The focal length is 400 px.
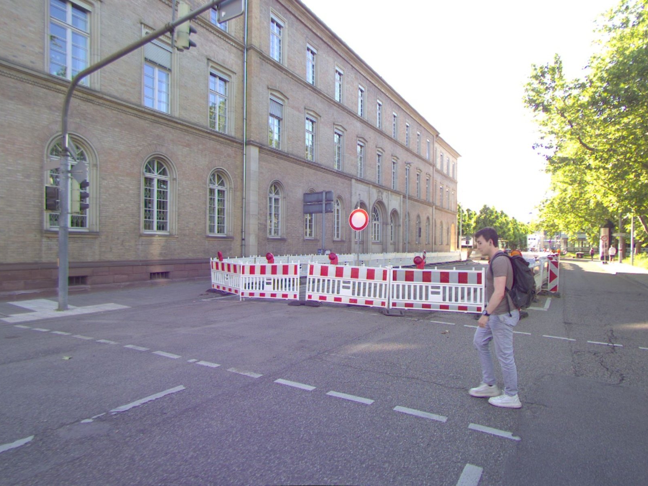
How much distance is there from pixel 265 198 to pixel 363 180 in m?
11.3

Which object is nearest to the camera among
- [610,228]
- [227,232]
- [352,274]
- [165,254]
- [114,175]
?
[352,274]

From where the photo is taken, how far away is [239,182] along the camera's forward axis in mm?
17932

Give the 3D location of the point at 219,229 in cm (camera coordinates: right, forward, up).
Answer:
(-463, 1764, 56)

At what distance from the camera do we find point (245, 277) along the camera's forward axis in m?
14.7

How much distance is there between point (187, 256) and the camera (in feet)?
51.0

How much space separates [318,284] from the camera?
17.1 m

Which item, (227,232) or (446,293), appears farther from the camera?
(227,232)

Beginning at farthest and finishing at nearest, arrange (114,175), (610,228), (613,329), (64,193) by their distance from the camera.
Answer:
1. (610,228)
2. (114,175)
3. (64,193)
4. (613,329)

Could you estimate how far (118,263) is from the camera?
12917 mm

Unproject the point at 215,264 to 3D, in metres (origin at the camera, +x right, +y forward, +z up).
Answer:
(-3.52, 12.83, -0.67)

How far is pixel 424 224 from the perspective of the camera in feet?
140

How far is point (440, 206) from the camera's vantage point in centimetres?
4827

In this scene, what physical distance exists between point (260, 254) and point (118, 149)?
600 centimetres

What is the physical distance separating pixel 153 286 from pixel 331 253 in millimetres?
9409

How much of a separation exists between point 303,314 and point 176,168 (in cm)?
922

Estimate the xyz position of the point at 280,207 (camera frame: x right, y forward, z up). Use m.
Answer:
(-2.21, 20.34, 1.75)

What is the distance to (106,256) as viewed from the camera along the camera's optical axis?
41.4 feet

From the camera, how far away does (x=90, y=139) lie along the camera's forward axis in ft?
39.9

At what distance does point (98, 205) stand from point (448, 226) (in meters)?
45.6

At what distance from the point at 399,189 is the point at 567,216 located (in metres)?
37.8

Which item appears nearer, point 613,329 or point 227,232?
point 613,329

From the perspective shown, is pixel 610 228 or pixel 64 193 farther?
pixel 610 228
